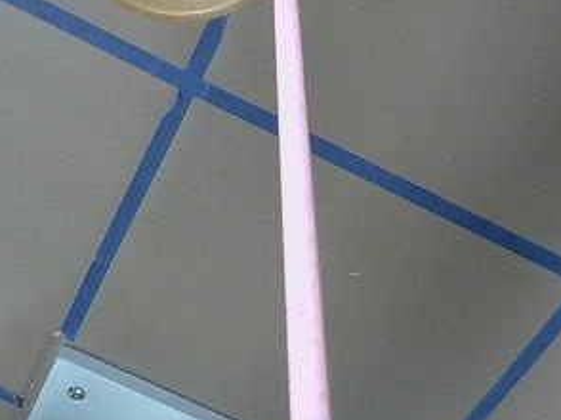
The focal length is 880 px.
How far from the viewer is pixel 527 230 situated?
1.525 ft

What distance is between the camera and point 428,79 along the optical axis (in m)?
0.431

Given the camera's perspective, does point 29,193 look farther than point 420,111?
Yes

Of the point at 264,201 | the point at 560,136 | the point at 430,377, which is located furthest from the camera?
the point at 430,377

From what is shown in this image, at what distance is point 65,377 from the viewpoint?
0.532m

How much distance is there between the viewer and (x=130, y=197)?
18.87 inches

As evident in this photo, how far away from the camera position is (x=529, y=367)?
1.660 ft

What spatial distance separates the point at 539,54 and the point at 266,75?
0.131 meters

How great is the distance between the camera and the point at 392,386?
52.1cm

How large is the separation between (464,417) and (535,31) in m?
0.235

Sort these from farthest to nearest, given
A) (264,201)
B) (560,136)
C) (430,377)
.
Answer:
(430,377) → (264,201) → (560,136)

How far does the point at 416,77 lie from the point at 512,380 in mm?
193

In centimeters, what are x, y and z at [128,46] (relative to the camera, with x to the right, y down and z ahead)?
(-7.6, -8.2, 43.9)

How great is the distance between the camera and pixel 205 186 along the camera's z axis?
0.471m

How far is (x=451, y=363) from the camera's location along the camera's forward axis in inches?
20.06

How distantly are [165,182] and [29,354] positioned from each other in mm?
154

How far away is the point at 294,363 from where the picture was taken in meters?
0.163

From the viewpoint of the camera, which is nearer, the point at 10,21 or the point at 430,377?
the point at 10,21

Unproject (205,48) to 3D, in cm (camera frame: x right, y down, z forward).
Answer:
(-3.8, -8.0, 43.6)

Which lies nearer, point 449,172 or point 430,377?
point 449,172

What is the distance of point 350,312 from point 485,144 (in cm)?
12.4

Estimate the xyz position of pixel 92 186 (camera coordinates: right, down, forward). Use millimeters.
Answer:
(-103, -13, 479)

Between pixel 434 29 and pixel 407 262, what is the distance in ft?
0.425
